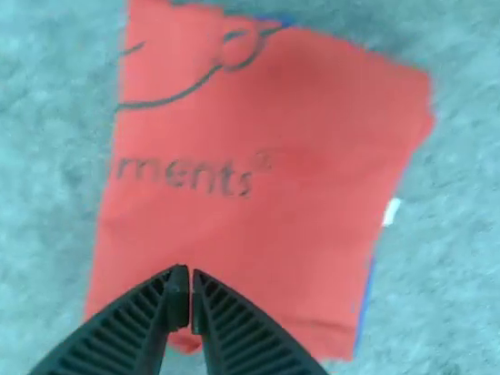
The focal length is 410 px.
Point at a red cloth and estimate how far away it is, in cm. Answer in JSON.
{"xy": [268, 137], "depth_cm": 20.8}
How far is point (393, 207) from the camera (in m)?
0.25
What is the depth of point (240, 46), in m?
0.20
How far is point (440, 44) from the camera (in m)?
0.23
